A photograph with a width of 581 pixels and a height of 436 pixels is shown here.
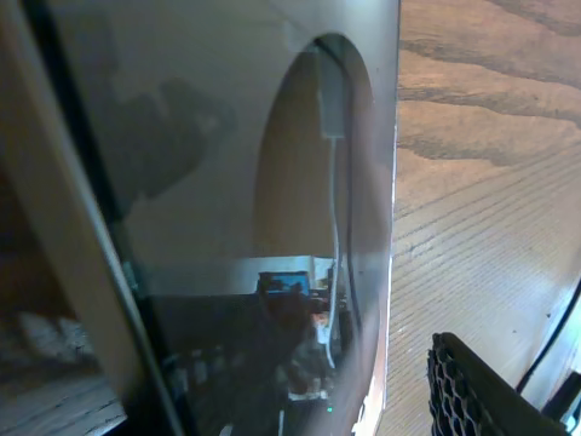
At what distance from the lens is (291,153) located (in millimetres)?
81

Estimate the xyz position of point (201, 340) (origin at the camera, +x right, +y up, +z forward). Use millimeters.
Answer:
(-18, -25, 81)

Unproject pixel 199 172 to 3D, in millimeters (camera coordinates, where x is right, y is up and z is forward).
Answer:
(-16, 8, 71)

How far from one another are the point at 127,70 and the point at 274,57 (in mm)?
25

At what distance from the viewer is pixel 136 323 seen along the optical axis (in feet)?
0.236

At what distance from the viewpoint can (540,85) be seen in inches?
5.70

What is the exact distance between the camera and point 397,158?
107 mm

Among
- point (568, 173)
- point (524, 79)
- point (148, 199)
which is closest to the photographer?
point (148, 199)

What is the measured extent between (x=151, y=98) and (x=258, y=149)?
2.1cm

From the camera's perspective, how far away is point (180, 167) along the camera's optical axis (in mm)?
69

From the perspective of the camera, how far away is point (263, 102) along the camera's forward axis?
0.244ft

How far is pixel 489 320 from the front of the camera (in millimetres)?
206

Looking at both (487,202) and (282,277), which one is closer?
(282,277)

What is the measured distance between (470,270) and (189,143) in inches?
5.56

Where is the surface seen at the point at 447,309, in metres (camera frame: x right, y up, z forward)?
(0.069, -0.040, 0.166)

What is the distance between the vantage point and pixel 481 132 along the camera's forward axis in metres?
0.130

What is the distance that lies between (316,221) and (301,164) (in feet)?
0.048

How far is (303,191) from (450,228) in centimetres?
7.9

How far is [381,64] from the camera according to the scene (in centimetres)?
8.8

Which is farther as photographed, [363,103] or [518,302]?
[518,302]

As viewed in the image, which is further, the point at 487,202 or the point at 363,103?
the point at 487,202

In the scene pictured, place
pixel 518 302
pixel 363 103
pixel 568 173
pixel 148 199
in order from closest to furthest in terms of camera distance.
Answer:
pixel 148 199
pixel 363 103
pixel 568 173
pixel 518 302

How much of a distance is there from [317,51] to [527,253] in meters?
0.189
